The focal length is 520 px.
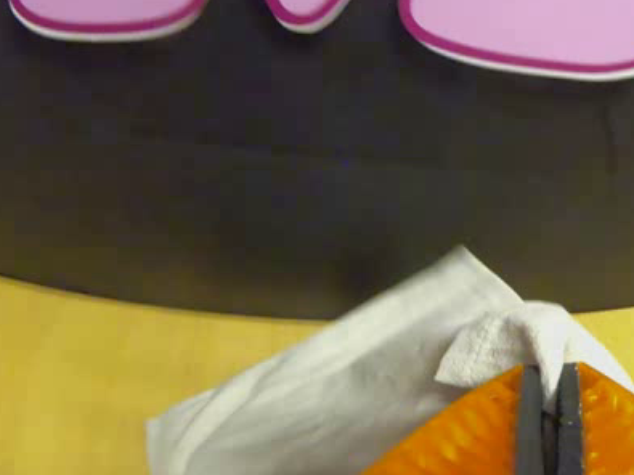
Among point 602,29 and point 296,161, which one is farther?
point 296,161

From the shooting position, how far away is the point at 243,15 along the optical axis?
0.233 meters

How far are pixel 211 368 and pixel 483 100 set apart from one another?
36.2 cm

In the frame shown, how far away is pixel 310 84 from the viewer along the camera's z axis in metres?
0.261

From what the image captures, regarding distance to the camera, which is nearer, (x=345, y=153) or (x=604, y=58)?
(x=604, y=58)

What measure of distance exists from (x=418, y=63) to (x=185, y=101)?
0.133 meters

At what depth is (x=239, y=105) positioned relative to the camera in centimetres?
27.6

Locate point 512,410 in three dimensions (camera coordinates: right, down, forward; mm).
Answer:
(42, 48, 112)

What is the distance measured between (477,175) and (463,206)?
0.030m

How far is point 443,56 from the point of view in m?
0.239

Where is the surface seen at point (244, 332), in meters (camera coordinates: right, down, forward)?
(-0.077, 0.105, 0.502)

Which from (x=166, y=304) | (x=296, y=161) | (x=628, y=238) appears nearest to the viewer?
(x=296, y=161)

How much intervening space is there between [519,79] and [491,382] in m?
0.193

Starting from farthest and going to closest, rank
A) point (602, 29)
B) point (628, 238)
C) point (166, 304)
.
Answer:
point (166, 304) → point (628, 238) → point (602, 29)

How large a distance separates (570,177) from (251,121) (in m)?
0.204

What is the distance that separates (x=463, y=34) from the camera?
22.6cm

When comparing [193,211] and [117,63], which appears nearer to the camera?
[117,63]

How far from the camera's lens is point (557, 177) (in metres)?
0.299

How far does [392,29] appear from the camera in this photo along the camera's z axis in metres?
0.231

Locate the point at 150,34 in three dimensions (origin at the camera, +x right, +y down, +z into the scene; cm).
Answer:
(-9.8, -10.8, 24.4)

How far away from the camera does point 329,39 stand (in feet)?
0.785

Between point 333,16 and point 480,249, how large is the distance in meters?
0.219

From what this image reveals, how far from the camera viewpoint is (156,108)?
283 mm
